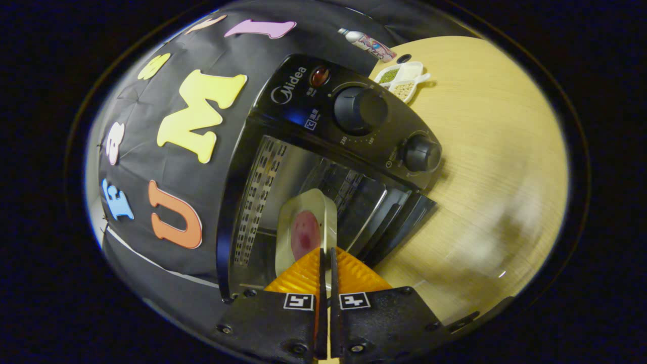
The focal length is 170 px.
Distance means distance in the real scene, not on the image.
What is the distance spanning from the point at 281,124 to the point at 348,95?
4.3cm

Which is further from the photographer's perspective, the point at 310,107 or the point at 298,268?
the point at 298,268

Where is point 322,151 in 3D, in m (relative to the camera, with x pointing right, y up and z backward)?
(-0.002, 0.025, -0.100)

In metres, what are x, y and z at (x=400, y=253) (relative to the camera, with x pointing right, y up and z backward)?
(0.096, -0.097, -0.175)

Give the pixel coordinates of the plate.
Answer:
[287,232]

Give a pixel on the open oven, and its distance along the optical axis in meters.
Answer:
[303,101], 0.078 meters

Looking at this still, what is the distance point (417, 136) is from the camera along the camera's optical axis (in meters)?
0.113

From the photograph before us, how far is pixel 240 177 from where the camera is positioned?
94 millimetres

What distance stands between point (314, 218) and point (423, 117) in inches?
9.14

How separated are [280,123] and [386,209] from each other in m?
0.148

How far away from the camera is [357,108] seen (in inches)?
3.10

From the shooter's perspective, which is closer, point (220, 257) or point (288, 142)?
point (288, 142)

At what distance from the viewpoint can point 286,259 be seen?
188 mm

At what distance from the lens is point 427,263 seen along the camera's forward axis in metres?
0.137

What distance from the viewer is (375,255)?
0.620 ft

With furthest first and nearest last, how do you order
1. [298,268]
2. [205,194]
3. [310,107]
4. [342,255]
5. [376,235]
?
[205,194], [376,235], [342,255], [298,268], [310,107]

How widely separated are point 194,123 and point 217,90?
153mm

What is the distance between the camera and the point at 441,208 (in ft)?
0.486

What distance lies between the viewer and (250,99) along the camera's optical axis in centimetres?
41.6
